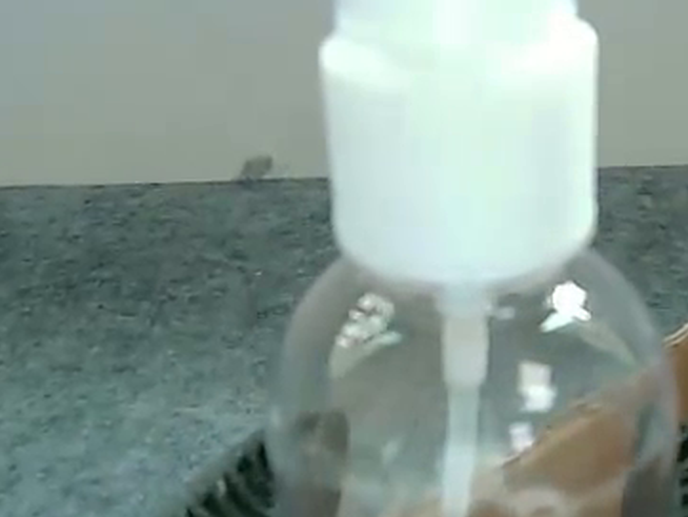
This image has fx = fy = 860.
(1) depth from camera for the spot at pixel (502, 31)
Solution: Approximately 64 mm.
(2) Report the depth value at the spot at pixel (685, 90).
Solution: Approximately 300 mm.
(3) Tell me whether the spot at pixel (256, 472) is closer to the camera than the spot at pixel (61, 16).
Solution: Yep.
